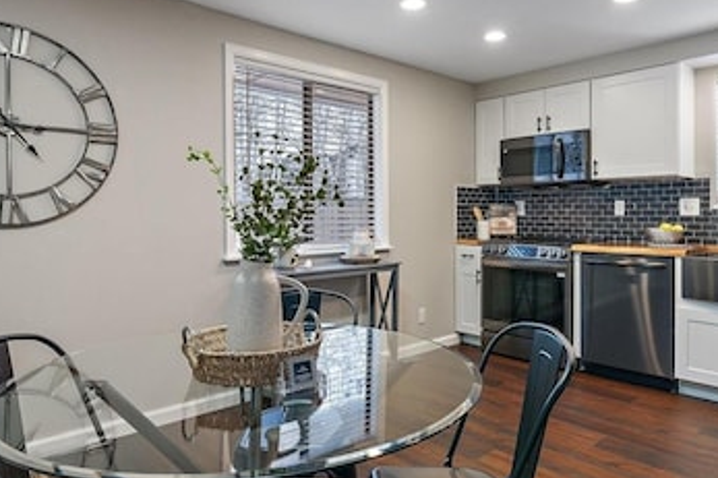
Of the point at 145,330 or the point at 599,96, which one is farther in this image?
the point at 599,96

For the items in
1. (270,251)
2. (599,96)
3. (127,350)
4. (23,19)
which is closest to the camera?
(270,251)

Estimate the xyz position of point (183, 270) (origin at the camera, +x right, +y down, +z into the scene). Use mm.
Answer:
(-1005, 171, 3212)

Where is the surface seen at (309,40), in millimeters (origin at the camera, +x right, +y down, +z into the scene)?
(-332, -1420, 3754)

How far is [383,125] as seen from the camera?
13.9 ft

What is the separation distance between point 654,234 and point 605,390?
47.7 inches

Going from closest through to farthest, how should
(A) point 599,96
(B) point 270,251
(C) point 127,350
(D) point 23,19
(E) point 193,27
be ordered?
(B) point 270,251 < (C) point 127,350 < (D) point 23,19 < (E) point 193,27 < (A) point 599,96

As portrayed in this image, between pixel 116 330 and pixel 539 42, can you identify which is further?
pixel 539 42

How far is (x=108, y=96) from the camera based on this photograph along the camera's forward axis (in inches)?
115

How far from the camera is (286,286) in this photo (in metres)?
2.91

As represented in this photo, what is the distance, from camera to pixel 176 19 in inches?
124

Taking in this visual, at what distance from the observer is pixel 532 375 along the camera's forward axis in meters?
1.50

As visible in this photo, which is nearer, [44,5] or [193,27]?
[44,5]

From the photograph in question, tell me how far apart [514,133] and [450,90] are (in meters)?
0.71

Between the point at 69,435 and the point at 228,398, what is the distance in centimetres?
40

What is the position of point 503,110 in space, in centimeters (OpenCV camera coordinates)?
(134, -117, 468)

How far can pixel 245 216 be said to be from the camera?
1578 millimetres

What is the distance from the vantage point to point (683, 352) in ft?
11.0

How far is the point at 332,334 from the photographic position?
238 cm

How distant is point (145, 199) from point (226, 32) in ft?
3.82

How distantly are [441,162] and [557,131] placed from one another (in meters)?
1.02

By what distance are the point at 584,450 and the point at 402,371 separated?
4.79 feet

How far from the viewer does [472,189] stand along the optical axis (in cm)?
502
